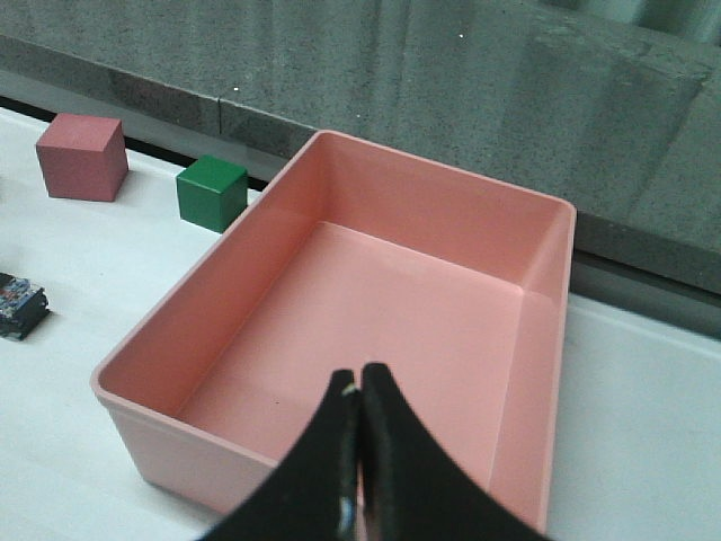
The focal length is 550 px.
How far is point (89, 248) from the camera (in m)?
0.499
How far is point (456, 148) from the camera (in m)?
0.535
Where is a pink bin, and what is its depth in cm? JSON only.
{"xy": [424, 267], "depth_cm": 53.4}
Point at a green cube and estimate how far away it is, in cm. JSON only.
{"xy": [214, 185], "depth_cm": 51.3}
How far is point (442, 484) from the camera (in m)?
0.072
